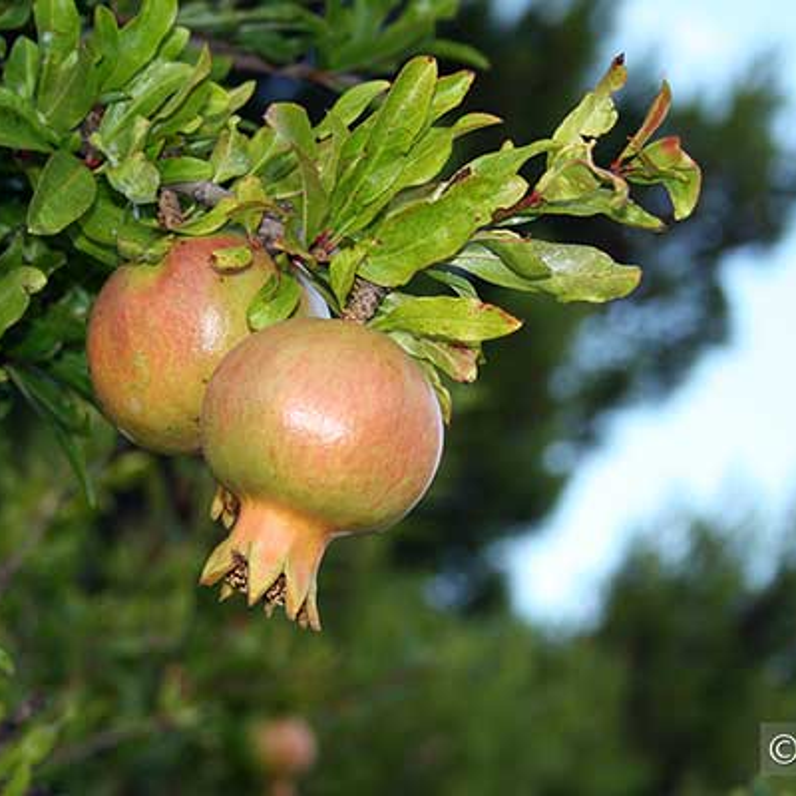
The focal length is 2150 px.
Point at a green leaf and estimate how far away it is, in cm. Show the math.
Location: (446, 217)
Opposite edges: (365, 277), (538, 148)
Size in pixels = sqrt((538 - 365)^2 + (277 - 148)^2) = 216 px
Physical size: about 7.2 cm
Distance from the camera = focal length * physical size / size in pixels = 2150 * 7.2 / 216 = 71.7 cm
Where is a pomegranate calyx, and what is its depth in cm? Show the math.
Location: (271, 562)
Opposite edges: (231, 532), (319, 613)
Size in pixels = sqrt((319 - 231)^2 + (613 - 532)^2) = 120 px
Physical size: about 3.9 cm
Distance from the camera = focal length * physical size / size in pixels = 2150 * 3.9 / 120 = 69.9 cm
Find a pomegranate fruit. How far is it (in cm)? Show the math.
Location: (313, 450)
Opposite edges: (249, 601), (361, 327)
Size in pixels = sqrt((361 - 249)^2 + (601 - 327)^2) = 296 px
Physical size: about 9.3 cm
Distance from the camera = focal length * physical size / size in pixels = 2150 * 9.3 / 296 = 67.6 cm
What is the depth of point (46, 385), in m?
0.870
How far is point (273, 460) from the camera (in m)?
0.670
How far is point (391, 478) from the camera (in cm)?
67.8
